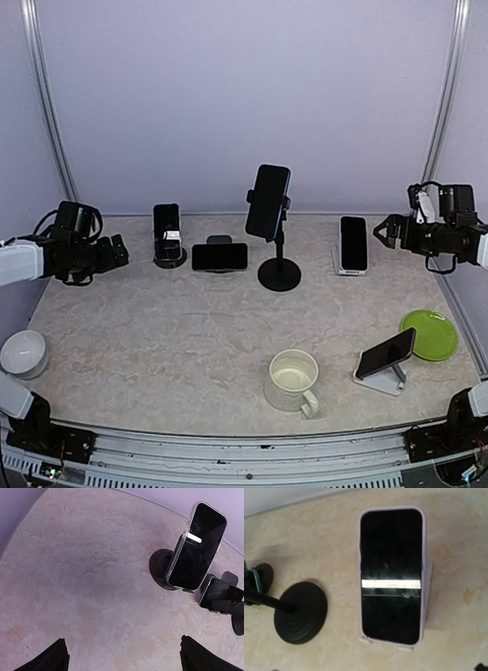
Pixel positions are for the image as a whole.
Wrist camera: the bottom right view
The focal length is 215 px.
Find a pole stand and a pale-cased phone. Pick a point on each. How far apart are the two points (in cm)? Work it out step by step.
Pole stand: at (300, 612), depth ≈ 34.1 cm
Pale-cased phone: at (391, 574), depth ≈ 22.6 cm
Difference in the image plane ≈ 15.5 cm
Depth difference = 34.1 − 22.6 = 11.5 cm
Distance = √(difference in the image plane² + depth difference²) = √(15.5² + 11.5²) = 19.3 cm
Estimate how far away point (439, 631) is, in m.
0.268
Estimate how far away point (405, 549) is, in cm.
21.7
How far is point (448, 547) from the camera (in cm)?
31.6
